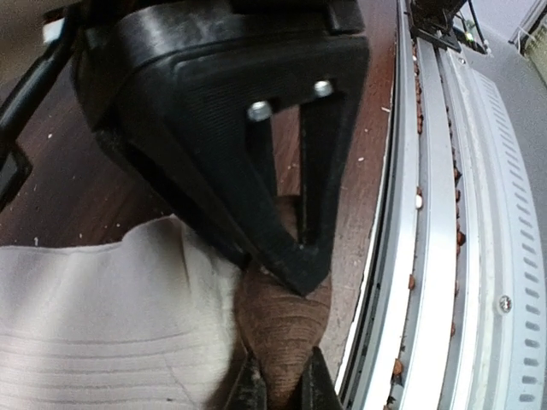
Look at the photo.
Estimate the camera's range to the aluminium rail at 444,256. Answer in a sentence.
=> As far as I can tell, the aluminium rail at 444,256 is 14 centimetres from the camera.
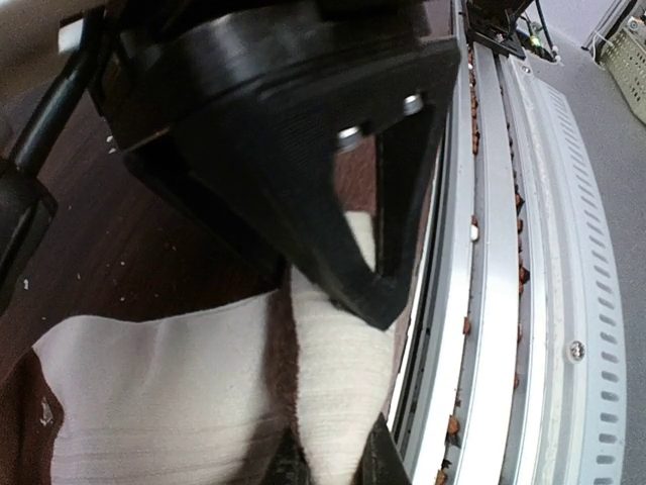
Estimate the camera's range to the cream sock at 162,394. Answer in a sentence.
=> As far as I can tell, the cream sock at 162,394 is 10 centimetres from the camera.
